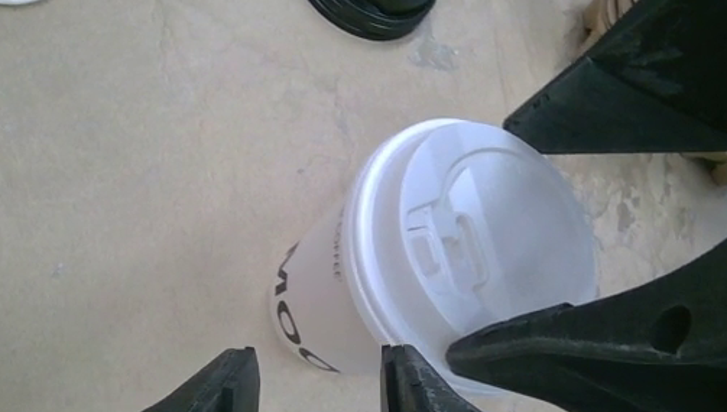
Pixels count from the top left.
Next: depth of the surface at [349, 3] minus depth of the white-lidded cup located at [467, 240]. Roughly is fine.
About 141 millimetres further away.

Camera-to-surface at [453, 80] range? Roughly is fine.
Roughly 371 millimetres from the viewpoint.

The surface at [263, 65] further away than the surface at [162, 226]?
Yes.

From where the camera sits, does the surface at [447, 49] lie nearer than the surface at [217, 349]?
No.

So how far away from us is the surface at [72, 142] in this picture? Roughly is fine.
254 millimetres, roughly.

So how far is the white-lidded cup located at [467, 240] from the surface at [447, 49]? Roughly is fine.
Roughly 218 millimetres in a straight line.

